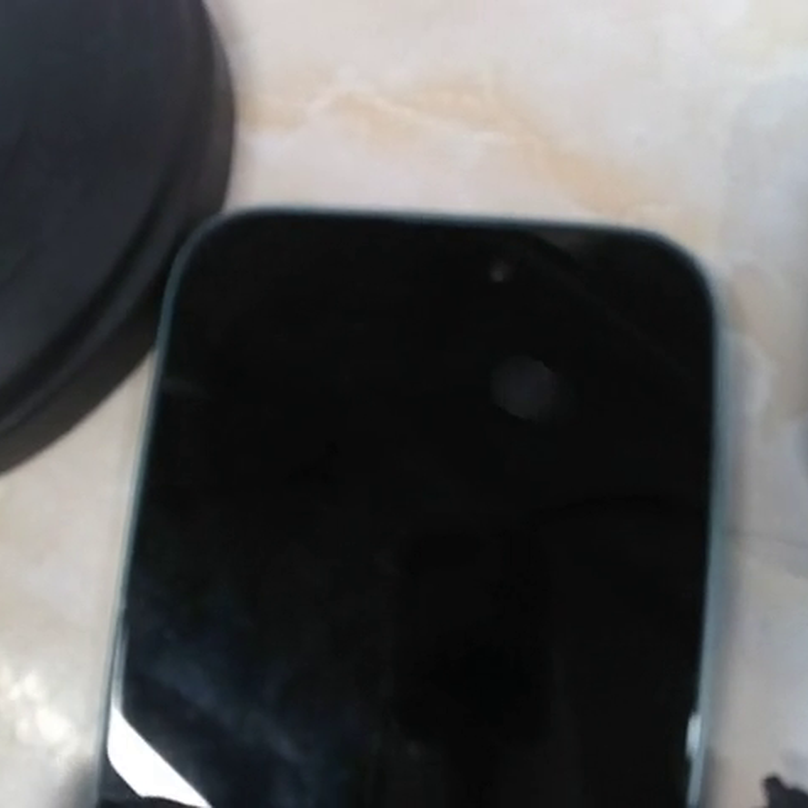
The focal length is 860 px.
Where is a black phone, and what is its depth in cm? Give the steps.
Pixel: (419, 522)
Endpoints: (134, 504), (724, 535)
Apparent size = sqrt((724 - 134)^2 + (535 - 504)^2) = 591 px
Actual size ≈ 7.2 cm
Distance = focal length * actual size / apparent size = 860 * 7.2 / 591 = 10.5 cm
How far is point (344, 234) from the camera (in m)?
0.111
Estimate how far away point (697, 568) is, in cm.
9.6
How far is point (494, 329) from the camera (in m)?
0.105
